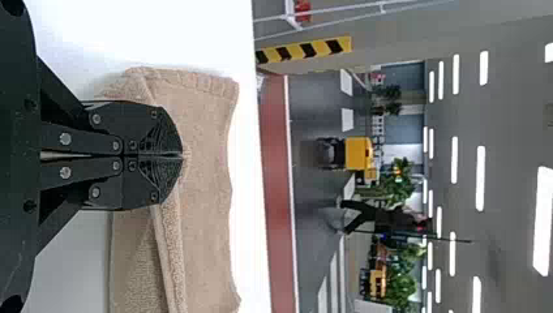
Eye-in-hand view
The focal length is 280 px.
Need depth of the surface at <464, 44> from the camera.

Roughly 1996 millimeters from the viewpoint.

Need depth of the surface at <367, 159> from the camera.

Roughly 4579 millimeters from the viewpoint.

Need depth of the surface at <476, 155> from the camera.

Roughly 5655 millimeters from the viewpoint.

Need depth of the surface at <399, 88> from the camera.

Roughly 12986 millimeters from the viewpoint.

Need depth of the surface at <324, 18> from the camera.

Roughly 1910 millimeters from the viewpoint.

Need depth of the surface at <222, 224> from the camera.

Roughly 434 millimeters from the viewpoint.

